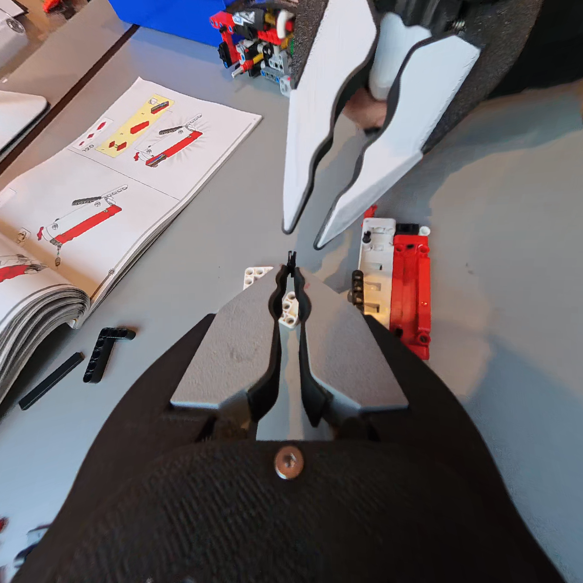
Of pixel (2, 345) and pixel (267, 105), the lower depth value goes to pixel (2, 345).
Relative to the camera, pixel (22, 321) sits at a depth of 16.0 centimetres.
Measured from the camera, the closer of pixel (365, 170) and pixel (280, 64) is pixel (365, 170).
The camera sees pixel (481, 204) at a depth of 19.4 centimetres.
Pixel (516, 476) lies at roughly 12.8 centimetres from the camera.
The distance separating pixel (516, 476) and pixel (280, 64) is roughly 39.9 centimetres.
